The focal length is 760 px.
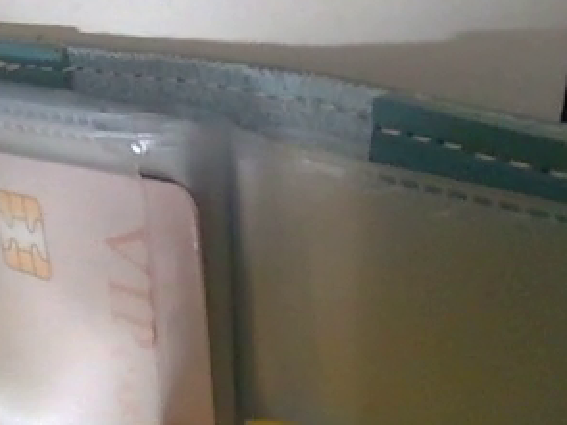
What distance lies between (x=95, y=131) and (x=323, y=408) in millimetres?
40

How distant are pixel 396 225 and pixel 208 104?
0.024m

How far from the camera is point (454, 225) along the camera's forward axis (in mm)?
71

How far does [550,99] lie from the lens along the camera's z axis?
0.227 ft

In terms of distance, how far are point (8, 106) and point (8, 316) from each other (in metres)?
0.029

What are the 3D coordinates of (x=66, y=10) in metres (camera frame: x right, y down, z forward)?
(-0.027, -0.025, 0.092)

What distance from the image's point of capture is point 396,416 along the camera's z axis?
8.0cm

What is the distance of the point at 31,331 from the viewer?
99 millimetres

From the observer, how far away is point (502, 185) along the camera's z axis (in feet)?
0.223

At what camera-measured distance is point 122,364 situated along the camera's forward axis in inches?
3.62

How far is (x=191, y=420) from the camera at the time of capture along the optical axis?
0.089 metres

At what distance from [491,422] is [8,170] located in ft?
0.202

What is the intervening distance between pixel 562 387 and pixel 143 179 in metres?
0.045

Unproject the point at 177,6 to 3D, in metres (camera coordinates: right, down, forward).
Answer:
(-0.012, -0.023, 0.084)

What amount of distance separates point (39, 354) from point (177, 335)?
0.083 feet

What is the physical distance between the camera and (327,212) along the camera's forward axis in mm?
77

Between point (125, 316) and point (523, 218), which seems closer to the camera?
point (523, 218)

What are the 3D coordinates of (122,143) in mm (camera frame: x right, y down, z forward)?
(-18, -8, 82)

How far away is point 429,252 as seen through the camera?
2.87 inches
